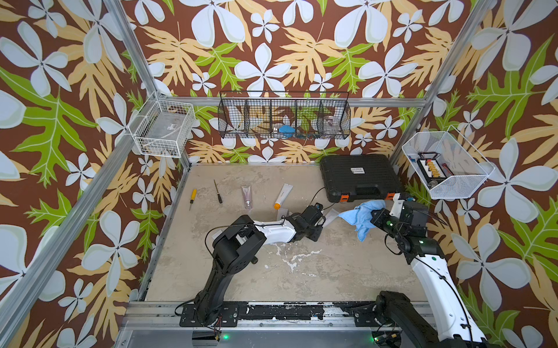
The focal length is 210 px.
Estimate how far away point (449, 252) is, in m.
0.83
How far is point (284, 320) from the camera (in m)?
0.75
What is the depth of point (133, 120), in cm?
80.8
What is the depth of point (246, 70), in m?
0.86
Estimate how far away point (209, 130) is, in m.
1.09
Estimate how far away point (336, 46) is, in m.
0.79
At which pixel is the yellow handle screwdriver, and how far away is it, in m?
(194, 192), 1.095 m
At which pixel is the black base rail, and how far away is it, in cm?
(364, 313), 75.7 cm
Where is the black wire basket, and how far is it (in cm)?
(247, 115), 99.4 cm
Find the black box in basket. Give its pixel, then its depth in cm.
(429, 167), 84.6 cm
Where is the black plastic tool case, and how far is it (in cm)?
(350, 177), 110.2 cm
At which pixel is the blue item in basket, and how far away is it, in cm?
(287, 130), 96.3 cm
